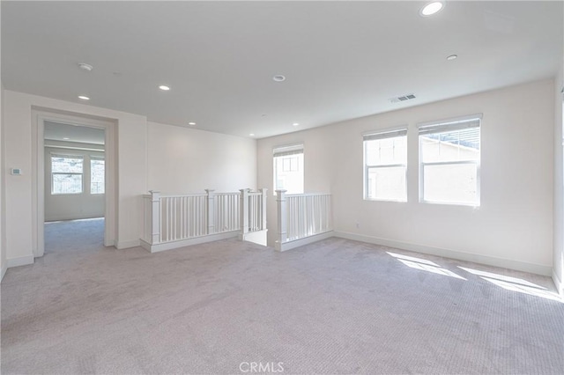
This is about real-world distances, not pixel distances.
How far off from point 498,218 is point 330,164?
10.2 feet

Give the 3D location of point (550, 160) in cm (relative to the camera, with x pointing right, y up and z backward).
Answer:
(351, 35, -319)

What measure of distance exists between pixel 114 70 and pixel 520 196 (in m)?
5.58

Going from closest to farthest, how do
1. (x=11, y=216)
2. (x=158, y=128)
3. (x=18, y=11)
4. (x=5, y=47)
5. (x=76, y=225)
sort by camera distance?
(x=18, y=11), (x=5, y=47), (x=11, y=216), (x=158, y=128), (x=76, y=225)

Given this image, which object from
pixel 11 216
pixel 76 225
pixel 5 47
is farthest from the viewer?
pixel 76 225

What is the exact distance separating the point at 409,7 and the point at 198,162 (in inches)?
211

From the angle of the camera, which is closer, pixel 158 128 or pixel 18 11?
pixel 18 11

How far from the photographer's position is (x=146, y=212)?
4.77 metres

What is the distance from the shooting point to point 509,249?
349cm

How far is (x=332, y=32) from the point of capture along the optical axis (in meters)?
2.20

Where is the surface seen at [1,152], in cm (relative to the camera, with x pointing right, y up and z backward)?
(-387, 48, -336)

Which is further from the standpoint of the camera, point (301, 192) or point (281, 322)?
point (301, 192)

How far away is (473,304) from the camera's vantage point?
2.47 meters

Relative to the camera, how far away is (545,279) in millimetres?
3104

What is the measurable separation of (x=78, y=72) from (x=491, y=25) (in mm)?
4383

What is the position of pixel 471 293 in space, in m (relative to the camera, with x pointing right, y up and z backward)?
(2.10, -1.18, -2.71)

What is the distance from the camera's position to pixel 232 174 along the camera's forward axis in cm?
689

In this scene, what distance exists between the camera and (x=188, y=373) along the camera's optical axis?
61.9 inches

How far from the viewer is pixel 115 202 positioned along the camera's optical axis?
15.6ft

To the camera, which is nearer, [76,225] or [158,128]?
[158,128]

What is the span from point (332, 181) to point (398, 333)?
3.90m

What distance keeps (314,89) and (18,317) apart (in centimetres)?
411

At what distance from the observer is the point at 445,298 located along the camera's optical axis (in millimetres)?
2590
